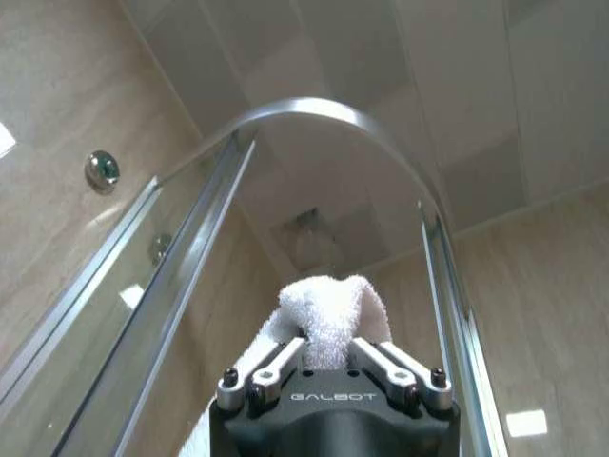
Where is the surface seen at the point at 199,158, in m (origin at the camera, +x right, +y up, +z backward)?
(-0.352, 0.178, -0.999)

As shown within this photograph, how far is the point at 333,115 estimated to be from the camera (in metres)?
0.82

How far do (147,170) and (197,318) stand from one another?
440 millimetres

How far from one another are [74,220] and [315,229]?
2.690 ft

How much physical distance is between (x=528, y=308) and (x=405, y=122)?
0.65 meters

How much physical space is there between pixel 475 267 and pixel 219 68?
3.842 feet

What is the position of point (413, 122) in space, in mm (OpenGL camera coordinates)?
(400, 316, -1190)

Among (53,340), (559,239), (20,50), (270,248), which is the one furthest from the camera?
(270,248)

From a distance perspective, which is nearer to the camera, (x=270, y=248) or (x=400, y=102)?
(x=400, y=102)

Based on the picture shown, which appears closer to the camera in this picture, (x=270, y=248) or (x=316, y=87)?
(x=316, y=87)

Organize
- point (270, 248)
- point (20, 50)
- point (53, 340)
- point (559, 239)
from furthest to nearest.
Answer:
point (270, 248)
point (559, 239)
point (20, 50)
point (53, 340)

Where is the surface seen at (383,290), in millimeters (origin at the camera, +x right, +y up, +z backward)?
(346, -201, -1436)

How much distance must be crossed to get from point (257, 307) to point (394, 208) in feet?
2.36

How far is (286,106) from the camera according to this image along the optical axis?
2.785 ft

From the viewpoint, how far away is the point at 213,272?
1.28 metres

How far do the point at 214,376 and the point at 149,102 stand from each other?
81.6 centimetres

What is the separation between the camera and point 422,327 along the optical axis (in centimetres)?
122.2

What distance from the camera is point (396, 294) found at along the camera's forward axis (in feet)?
4.55

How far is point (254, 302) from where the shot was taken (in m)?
1.47

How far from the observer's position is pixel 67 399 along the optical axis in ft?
2.31

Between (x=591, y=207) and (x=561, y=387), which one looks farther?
(x=591, y=207)

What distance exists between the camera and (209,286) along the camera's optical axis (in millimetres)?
1255

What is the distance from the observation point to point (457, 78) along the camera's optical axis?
1.09 metres
